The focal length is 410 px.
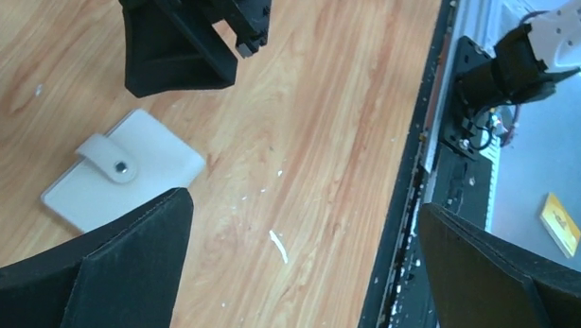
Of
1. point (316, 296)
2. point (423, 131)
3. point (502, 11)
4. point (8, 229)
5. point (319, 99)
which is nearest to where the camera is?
point (8, 229)

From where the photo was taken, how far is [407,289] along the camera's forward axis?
1.472 ft

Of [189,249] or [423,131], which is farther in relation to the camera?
[423,131]

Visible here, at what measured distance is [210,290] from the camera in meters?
0.353

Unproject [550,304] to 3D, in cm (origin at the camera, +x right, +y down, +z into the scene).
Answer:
(4.2, 2.3, 6.5)

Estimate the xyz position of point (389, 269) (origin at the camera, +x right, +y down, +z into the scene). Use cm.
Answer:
(10.9, 11.7, 45.0)

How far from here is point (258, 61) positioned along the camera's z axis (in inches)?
17.10

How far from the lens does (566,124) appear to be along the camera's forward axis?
705 mm

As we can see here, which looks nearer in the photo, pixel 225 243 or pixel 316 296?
pixel 225 243

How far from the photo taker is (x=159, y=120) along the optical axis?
36.7 cm

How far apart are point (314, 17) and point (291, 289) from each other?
1.027 feet

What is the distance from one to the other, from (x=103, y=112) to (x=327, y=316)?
0.277 meters

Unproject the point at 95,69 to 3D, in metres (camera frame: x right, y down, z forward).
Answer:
(-0.167, -0.081, 0.352)

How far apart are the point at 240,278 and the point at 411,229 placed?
8.45 inches

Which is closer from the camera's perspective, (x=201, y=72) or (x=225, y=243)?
(x=201, y=72)

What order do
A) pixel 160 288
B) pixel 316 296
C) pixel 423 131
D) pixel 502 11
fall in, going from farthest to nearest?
pixel 502 11
pixel 423 131
pixel 316 296
pixel 160 288

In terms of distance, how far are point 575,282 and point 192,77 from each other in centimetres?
21.0

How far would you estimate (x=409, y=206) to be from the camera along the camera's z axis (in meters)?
0.485

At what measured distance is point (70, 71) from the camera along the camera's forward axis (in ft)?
1.124

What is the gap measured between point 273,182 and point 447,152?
25.8cm

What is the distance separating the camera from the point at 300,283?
0.393 m

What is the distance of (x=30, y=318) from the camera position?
0.211 feet

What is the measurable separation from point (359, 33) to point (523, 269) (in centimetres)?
47.9
